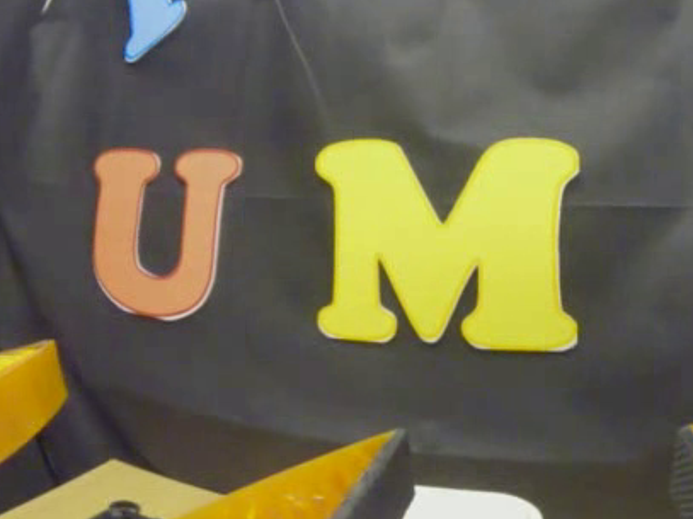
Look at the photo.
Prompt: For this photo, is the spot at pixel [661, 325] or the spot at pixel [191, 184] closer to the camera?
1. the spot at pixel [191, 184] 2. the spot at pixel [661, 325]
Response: 2.

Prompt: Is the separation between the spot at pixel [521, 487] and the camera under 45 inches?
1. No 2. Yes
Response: 2.

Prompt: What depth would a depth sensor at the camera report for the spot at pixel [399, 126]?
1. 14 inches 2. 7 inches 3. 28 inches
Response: 3.

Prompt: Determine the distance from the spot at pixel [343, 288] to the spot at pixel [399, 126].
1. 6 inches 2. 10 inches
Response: 2.

